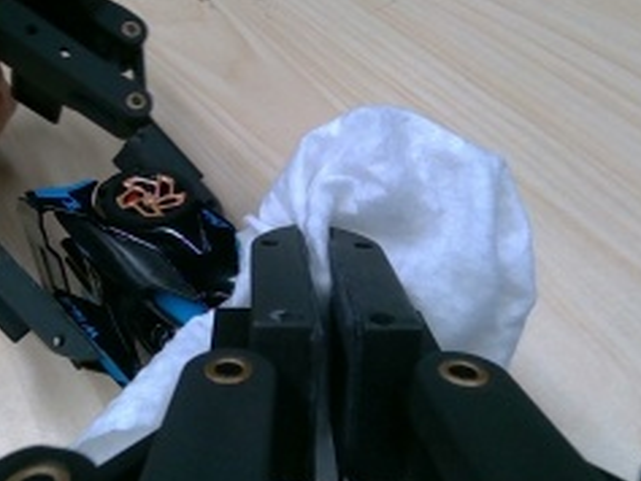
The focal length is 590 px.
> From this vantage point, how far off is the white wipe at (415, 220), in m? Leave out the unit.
0.095
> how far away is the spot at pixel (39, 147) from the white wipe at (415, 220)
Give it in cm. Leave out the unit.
20.7
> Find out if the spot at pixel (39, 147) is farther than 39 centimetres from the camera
No
